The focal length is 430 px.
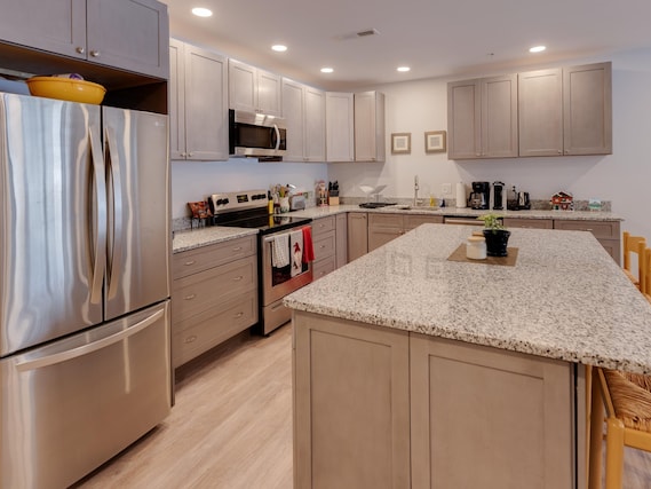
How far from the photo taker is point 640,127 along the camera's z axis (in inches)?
167

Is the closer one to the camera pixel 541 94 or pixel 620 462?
pixel 620 462

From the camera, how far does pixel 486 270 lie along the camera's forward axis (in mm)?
1897

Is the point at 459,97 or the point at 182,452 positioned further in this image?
the point at 459,97

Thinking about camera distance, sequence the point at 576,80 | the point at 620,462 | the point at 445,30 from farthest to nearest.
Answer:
the point at 576,80, the point at 445,30, the point at 620,462

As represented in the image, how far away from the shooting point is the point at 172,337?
7.91 feet

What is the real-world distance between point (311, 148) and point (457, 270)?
3.41m

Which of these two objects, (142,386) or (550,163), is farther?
(550,163)

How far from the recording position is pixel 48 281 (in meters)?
1.75

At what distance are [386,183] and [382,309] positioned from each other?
4.45 m

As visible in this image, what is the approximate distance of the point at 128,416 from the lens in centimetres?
214

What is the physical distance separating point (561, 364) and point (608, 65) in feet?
13.8

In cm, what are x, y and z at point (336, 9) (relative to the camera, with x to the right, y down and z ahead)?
(8, -170, 313)

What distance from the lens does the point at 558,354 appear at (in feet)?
3.45

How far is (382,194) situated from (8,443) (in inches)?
185

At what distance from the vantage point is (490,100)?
4.62 metres

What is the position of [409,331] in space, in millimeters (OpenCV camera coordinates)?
(253, 263, 1300)

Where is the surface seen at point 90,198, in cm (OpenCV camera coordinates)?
(-100, -20, 189)

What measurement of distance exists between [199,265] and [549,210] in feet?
12.4

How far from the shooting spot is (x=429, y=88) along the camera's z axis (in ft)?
17.3

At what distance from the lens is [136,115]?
2097mm

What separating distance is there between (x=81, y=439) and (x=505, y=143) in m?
4.47

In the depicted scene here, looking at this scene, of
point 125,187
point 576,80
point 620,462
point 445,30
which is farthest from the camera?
point 576,80
